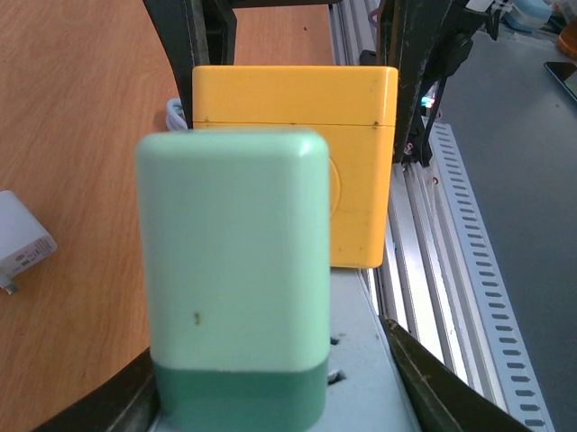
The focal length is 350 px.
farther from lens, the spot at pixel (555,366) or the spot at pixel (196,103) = spot at pixel (555,366)
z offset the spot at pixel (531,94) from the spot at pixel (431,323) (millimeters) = 261
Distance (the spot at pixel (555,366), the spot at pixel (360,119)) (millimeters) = 368
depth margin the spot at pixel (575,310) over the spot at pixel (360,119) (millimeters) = 271
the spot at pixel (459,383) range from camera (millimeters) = 63
